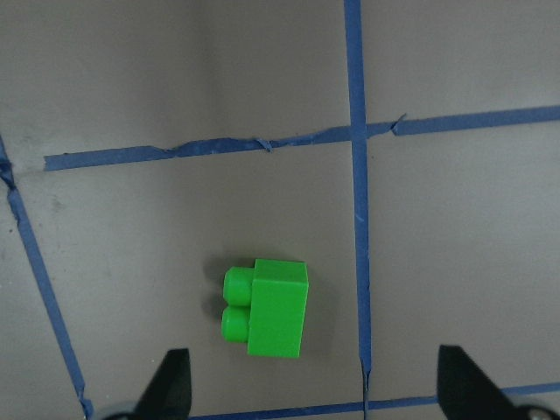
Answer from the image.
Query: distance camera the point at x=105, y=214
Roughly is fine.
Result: about 286 millimeters
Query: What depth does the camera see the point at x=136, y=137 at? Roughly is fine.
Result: about 267 millimeters
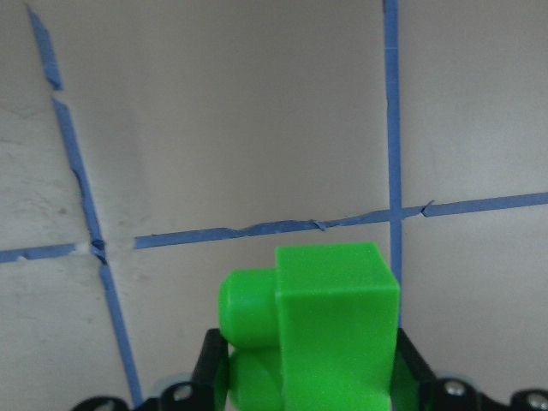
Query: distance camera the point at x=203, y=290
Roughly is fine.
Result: about 332 millimeters
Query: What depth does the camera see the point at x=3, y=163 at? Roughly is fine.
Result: about 288 millimeters
